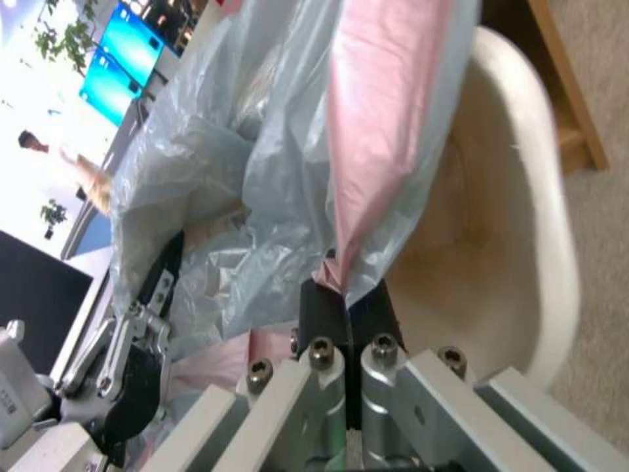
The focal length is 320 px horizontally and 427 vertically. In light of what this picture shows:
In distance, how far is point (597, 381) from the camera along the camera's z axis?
35.6 cm

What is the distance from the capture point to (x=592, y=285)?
1.304 feet

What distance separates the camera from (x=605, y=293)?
15.14 inches

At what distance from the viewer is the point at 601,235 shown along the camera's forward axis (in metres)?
0.410

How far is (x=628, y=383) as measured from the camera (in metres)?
0.338

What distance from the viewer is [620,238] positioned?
0.395m

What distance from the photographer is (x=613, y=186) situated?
420 mm

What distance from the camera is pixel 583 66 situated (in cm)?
50.9
